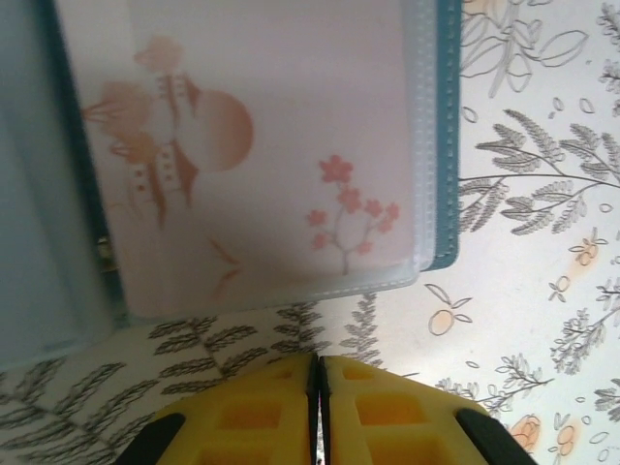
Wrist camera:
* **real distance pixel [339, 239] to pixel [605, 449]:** 16.9 cm
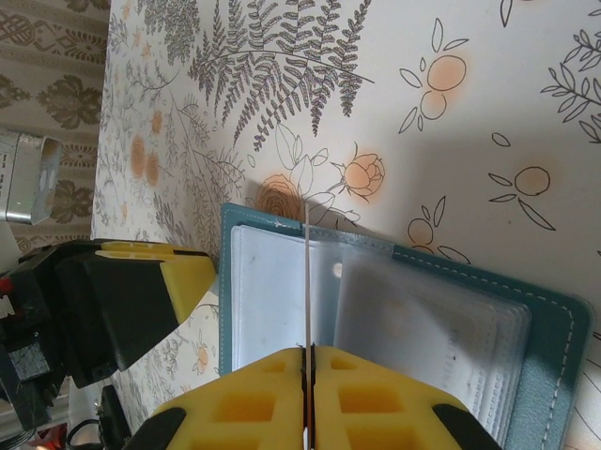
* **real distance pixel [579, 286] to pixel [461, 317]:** 3.2 cm
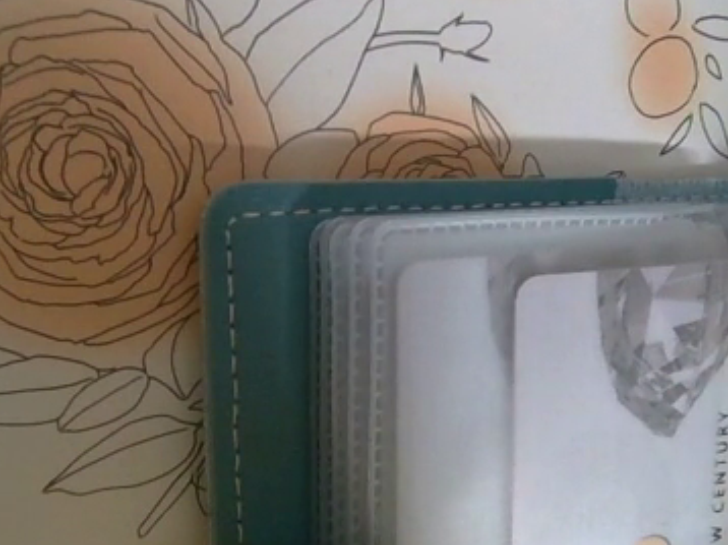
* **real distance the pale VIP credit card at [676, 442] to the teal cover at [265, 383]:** 5.6 cm
